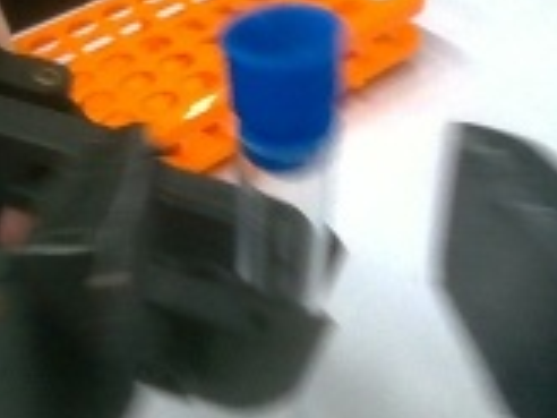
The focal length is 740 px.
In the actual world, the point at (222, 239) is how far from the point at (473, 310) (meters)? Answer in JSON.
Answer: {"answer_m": 0.044}
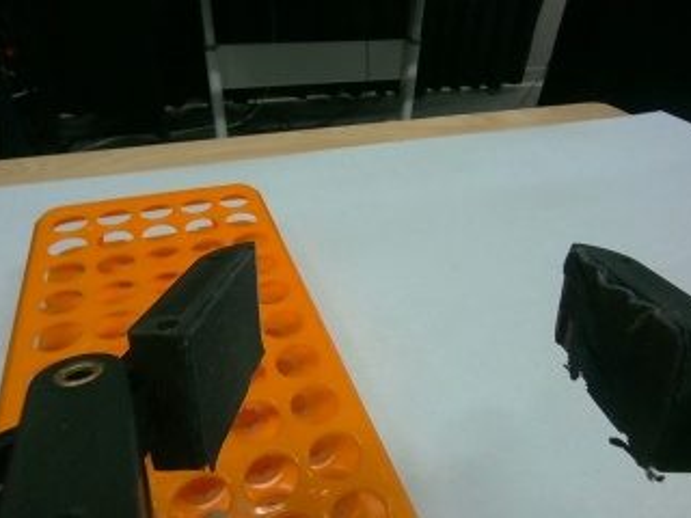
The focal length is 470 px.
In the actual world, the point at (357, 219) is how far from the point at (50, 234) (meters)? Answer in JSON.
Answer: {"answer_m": 0.202}
